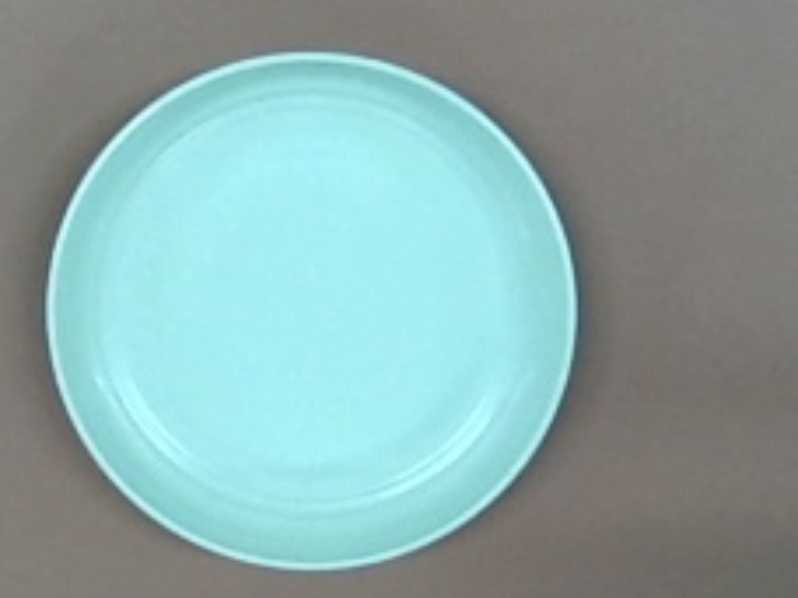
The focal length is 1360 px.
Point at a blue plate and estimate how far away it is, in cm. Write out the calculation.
Pixel: (313, 271)
Opposite edges: (47, 311), (575, 311)
Apparent size = 575 - 47 = 528 px
Real size ~ 19.8 cm
Depth = focal length * real size / apparent size = 1360 * 19.8 / 528 = 51.0 cm
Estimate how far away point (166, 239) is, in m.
0.519
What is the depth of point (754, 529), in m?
0.549
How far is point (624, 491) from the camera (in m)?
0.546
